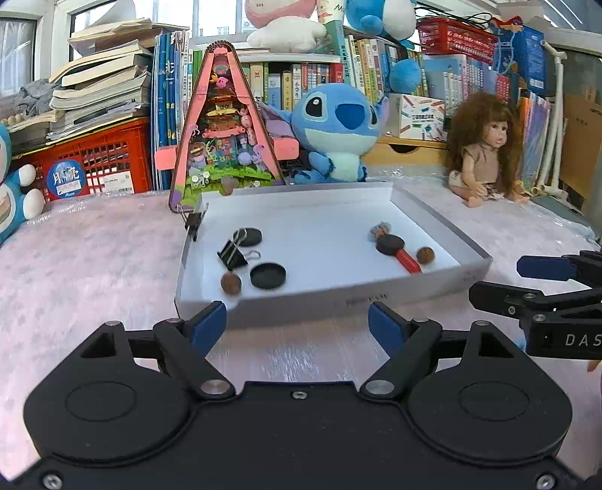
Along the camera's viewing axis, the spot at 402,93 is 20 in out.
Between the spot at 160,87 and the spot at 283,82, the one closer to the camera is the spot at 160,87.
The spot at 292,234 and the spot at 402,93 are 16 in apart.
Judging by eye, the spot at 165,329 is 3 in from the camera.
From where the picture was taken, the spot at 455,207 is about 18 in away.
